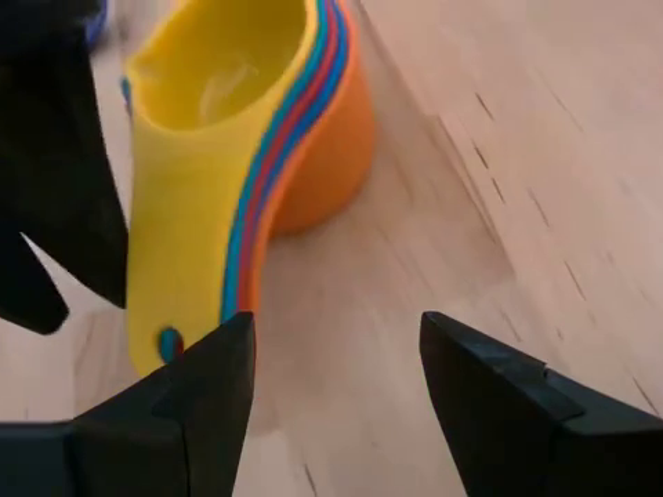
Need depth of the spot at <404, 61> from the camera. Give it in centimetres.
I'd estimate 19.3 centimetres.
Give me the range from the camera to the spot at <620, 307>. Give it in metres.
0.134 metres.
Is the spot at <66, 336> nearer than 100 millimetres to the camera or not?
no
